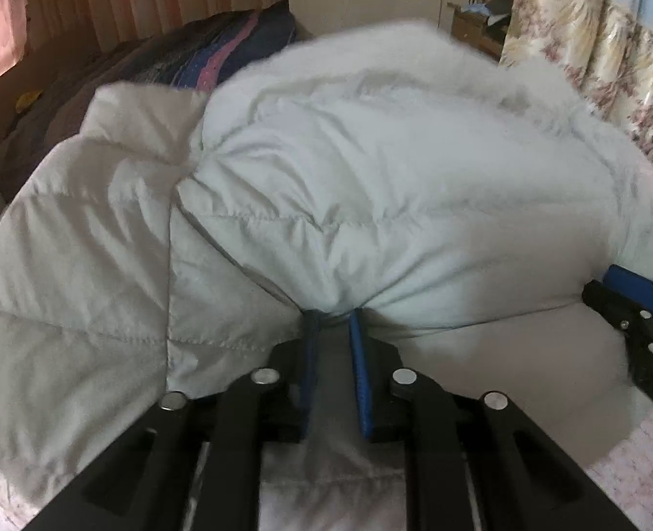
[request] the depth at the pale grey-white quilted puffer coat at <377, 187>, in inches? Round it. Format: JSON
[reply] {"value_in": 4}
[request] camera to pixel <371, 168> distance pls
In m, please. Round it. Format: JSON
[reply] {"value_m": 0.11}
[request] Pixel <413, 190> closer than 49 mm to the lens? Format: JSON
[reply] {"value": false}
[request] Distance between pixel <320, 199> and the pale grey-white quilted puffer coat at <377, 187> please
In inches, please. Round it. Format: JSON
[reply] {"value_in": 1}
